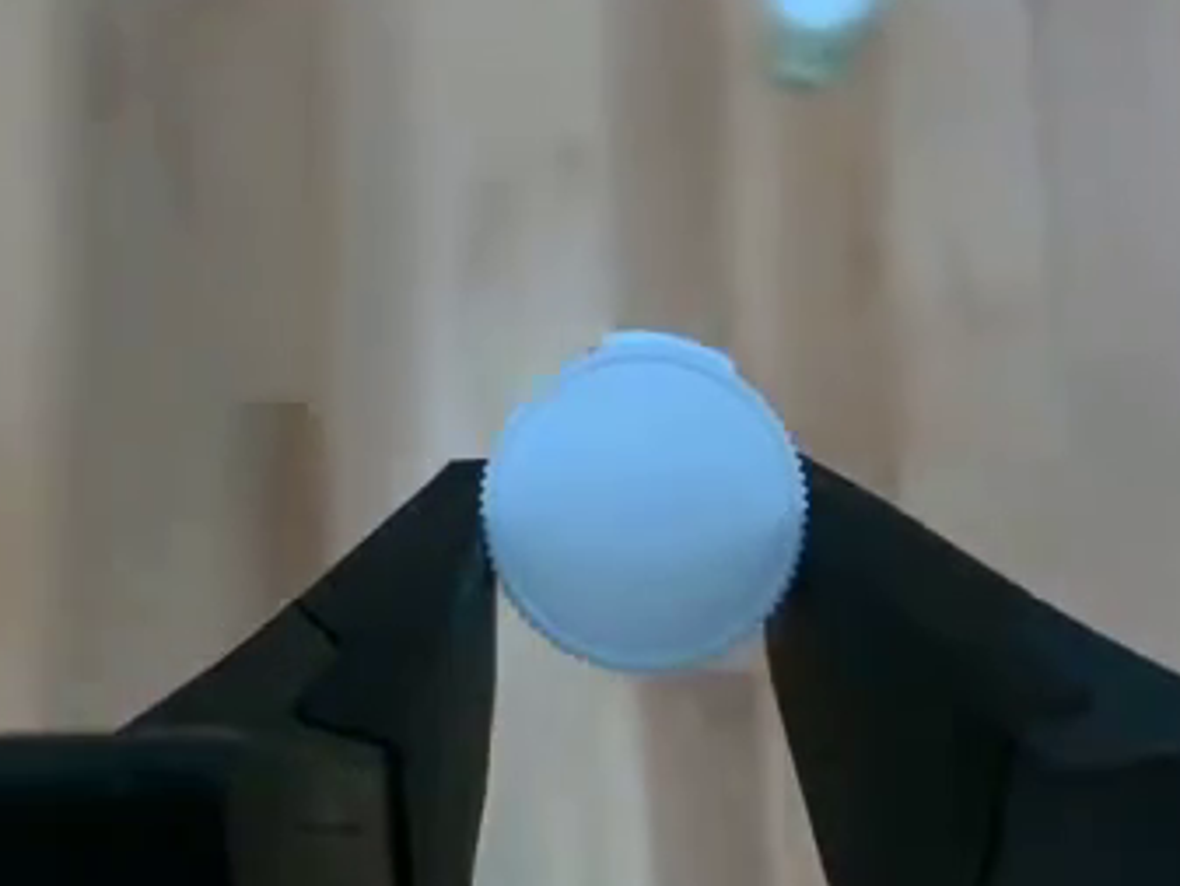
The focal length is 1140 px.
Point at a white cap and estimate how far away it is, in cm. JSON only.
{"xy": [639, 485], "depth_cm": 9.4}
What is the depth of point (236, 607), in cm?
36.6
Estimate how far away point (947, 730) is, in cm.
6.5
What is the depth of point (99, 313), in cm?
38.3
